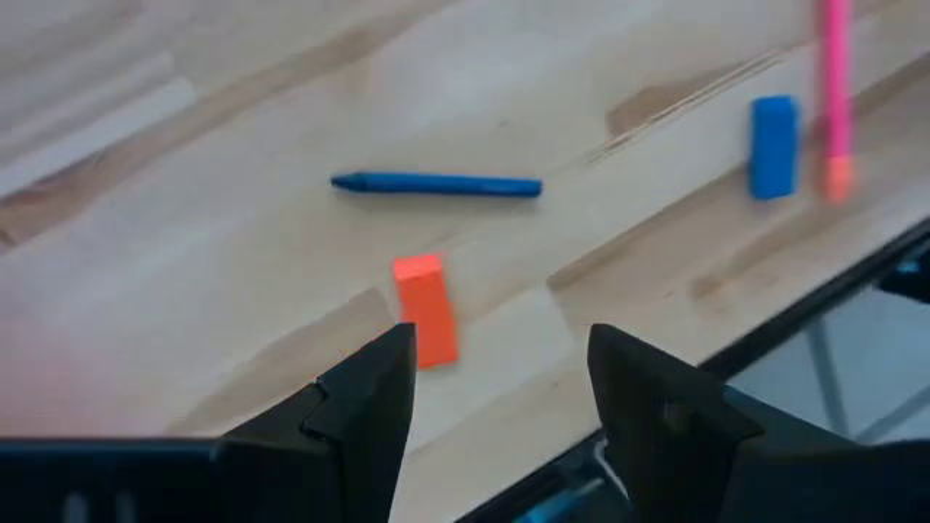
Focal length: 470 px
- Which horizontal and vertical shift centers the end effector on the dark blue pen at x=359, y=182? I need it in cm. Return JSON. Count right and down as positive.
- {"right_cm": -5, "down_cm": -2}
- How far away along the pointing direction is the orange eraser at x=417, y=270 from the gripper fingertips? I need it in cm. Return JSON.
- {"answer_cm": 10}
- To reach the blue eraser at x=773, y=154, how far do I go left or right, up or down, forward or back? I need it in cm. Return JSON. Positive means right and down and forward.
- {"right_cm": 15, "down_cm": -3, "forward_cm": 15}
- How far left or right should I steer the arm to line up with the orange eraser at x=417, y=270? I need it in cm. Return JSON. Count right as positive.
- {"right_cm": -3}
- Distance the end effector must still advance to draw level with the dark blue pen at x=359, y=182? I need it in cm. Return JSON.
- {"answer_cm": 9}
